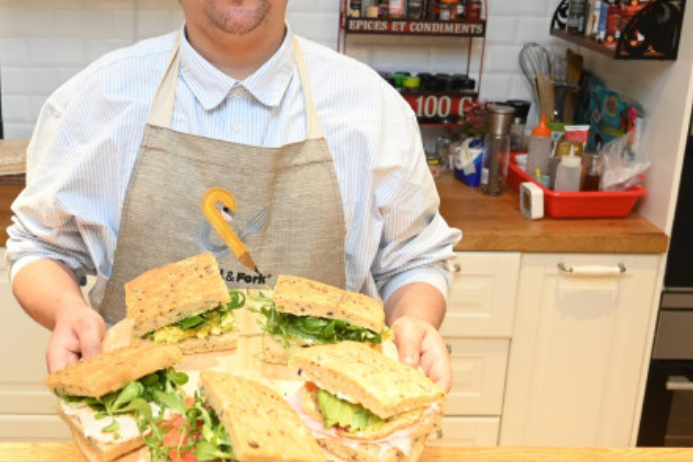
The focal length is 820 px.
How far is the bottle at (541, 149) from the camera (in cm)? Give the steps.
Edges: (544, 113), (536, 181)
Physical size ≈ 22.8 cm
Size in pixels = √((544 − 536)² + (181 − 113)²) = 68 px
Depth = focal length × physical size ÷ size in pixels = 820 × 22.8 ÷ 68 = 274.9 cm
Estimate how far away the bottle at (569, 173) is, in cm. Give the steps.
Edges: (567, 155), (567, 192)
Physical size ≈ 11.7 cm
Size in pixels = 192 − 155 = 37 px
Depth = focal length × physical size ÷ size in pixels = 820 × 11.7 ÷ 37 = 259.3 cm
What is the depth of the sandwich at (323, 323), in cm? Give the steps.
Edges: (261, 325), (386, 325)
Physical size ≈ 21.3 cm
Size in pixels = 386 − 261 = 125 px
Depth = focal length × physical size ÷ size in pixels = 820 × 21.3 ÷ 125 = 139.7 cm
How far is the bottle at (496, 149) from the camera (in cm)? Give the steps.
Edges: (502, 104), (494, 195)
Physical size ≈ 31.0 cm
Size in pixels = √((502 − 494)² + (195 − 104)²) = 91 px
Depth = focal length × physical size ÷ size in pixels = 820 × 31.0 ÷ 91 = 279.3 cm
